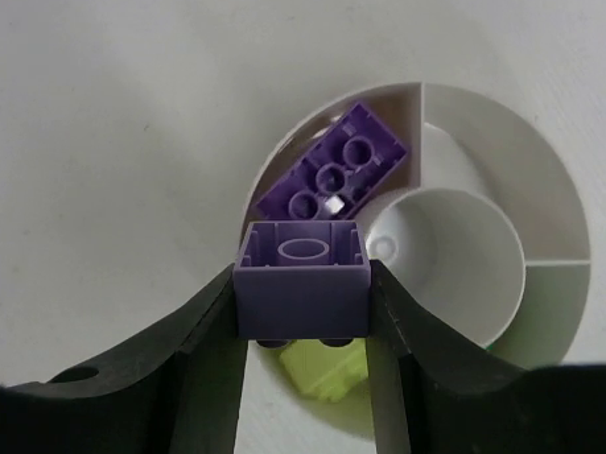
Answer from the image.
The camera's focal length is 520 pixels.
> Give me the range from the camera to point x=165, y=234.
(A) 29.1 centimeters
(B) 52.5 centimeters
A
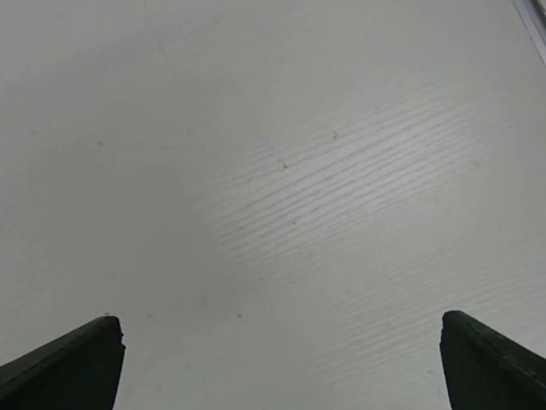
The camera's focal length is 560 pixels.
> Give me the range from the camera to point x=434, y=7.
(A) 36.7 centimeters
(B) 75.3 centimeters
A
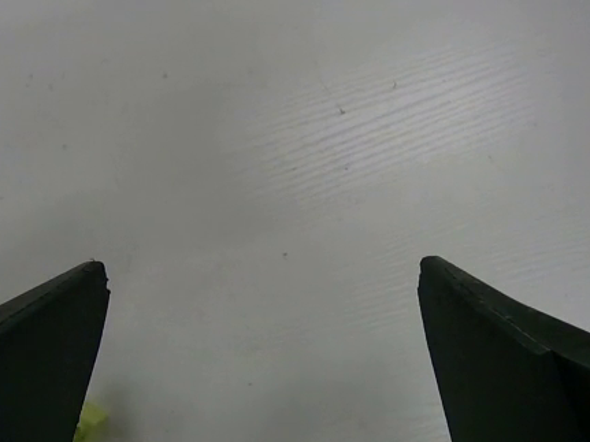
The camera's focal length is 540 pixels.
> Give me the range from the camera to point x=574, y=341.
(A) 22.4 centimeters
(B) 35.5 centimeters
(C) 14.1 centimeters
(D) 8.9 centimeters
D
